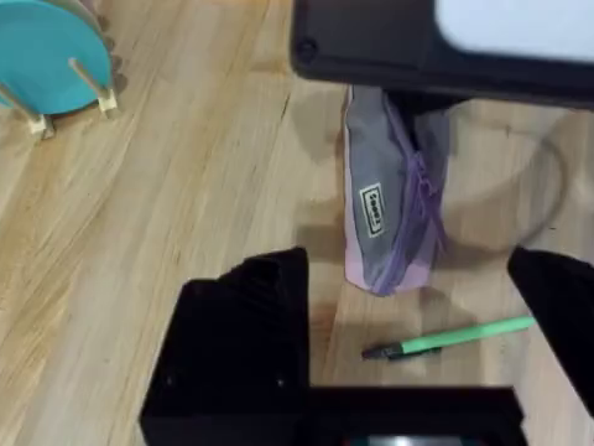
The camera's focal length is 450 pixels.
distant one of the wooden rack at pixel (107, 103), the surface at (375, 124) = The wooden rack at pixel (107, 103)
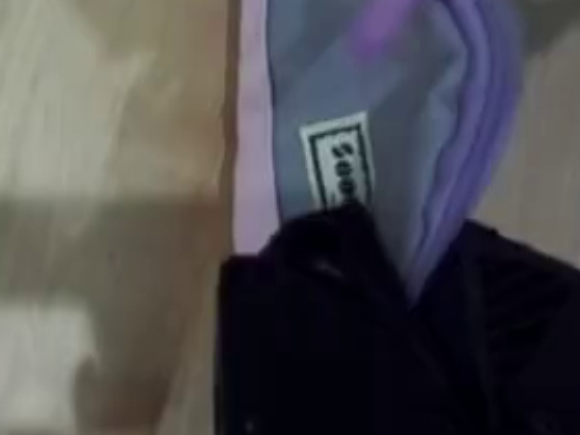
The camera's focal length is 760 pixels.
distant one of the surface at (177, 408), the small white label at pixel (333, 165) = The surface at (177, 408)
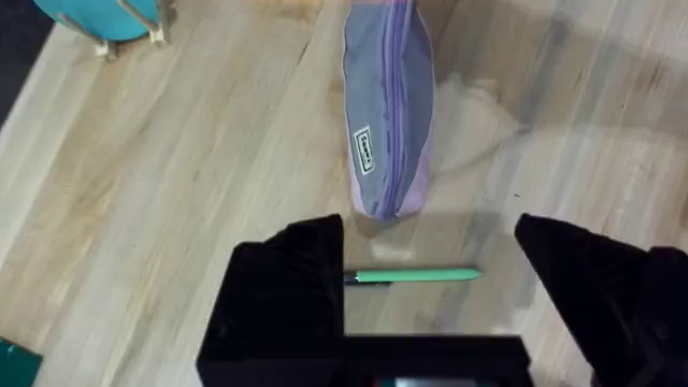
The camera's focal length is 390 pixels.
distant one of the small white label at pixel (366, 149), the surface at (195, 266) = The surface at (195, 266)
